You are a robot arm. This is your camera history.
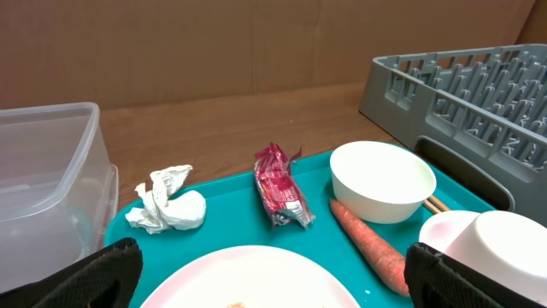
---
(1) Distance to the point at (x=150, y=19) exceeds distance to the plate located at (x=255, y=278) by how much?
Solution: 24.9cm.
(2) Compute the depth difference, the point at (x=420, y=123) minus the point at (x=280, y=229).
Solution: 12.3cm.
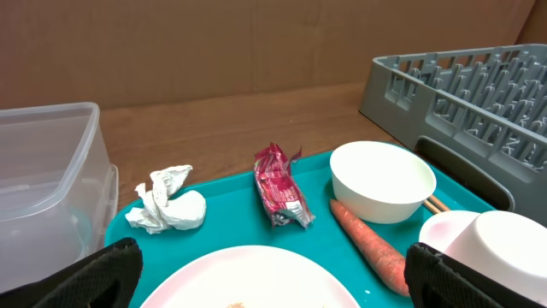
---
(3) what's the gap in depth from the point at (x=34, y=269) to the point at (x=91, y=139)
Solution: 5.0cm.
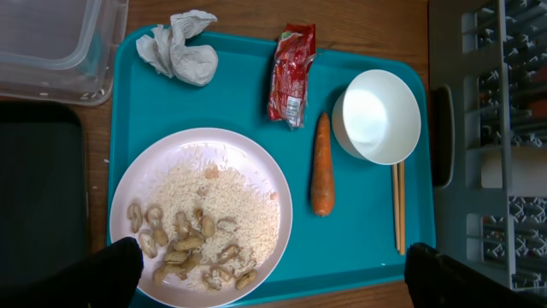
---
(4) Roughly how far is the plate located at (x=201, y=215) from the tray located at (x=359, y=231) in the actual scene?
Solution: 21.0cm.
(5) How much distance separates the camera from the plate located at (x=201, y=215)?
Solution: 29.3cm.
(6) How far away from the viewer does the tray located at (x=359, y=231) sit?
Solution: 37.1cm.
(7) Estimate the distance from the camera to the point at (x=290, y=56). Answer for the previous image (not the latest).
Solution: 61.9cm.
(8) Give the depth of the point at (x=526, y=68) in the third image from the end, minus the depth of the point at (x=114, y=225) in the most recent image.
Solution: 35.7cm.
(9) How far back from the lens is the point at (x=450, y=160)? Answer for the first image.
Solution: 38.9cm.
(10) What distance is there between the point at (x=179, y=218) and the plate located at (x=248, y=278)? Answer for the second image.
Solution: 9.3cm.
